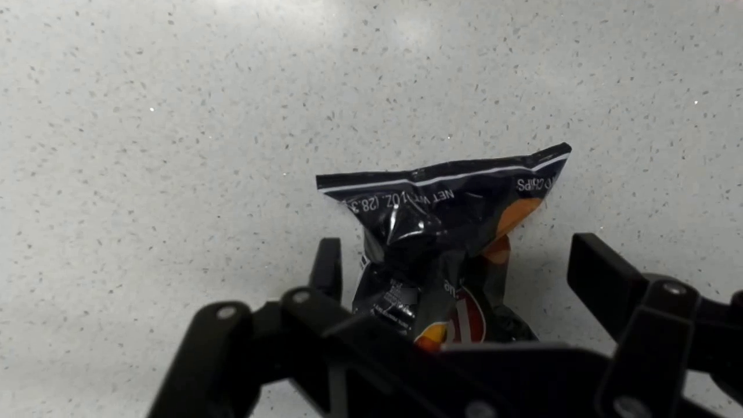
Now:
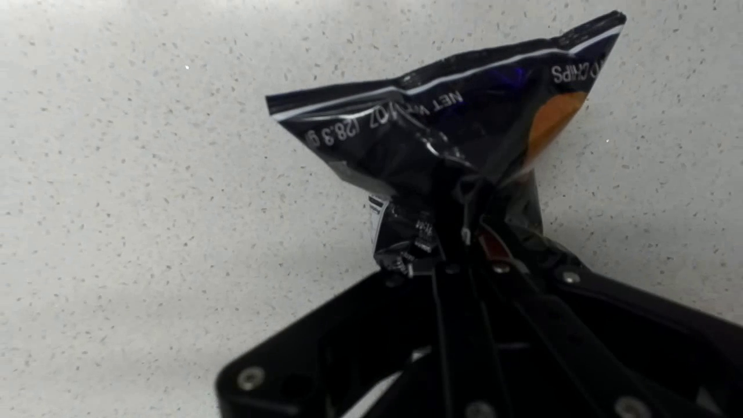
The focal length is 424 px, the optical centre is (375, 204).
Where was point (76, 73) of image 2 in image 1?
[27, 91]
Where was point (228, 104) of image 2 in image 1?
[189, 155]
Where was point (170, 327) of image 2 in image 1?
[74, 377]
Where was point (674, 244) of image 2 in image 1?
hidden
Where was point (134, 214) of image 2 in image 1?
[59, 250]
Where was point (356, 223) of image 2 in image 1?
hidden
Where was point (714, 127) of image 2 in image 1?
[667, 267]
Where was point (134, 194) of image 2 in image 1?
[65, 229]
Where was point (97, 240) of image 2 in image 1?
[10, 271]
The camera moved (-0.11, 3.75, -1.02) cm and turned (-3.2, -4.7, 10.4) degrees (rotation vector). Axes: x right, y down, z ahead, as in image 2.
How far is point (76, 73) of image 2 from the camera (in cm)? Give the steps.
Same point in image 1: (27, 91)
Lens distortion: small
Corrected for the turn = (27, 91) rotated by (3.2, 4.7, -10.4) degrees = (62, 132)
Parallax in y = 132 - 73 = 59 px
Pixels from centre = 132 - 204 = -72 px
Depth = (focal length * move down - pixels from centre * move ahead) / parallax = (424 * 3.75 - (-72) * (-1.02)) / 59 = (1590 - 73.44) / 59 = 1516.56 / 59 = 25.7 cm
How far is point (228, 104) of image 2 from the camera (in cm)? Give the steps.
Same point in image 1: (189, 155)
Lens distortion: small
Corrected for the turn = (189, 155) rotated by (3.2, 4.7, -10.4) degrees = (220, 163)
Parallax in y = 163 - 104 = 59 px
Pixels from centre = 163 - 204 = -41 px
Depth = (focal length * move down - pixels from centre * move ahead) / parallax = (424 * 3.75 - (-41) * (-1.02)) / 59 = (1590 - 41.82) / 59 = 1548.18 / 59 = 26.2 cm
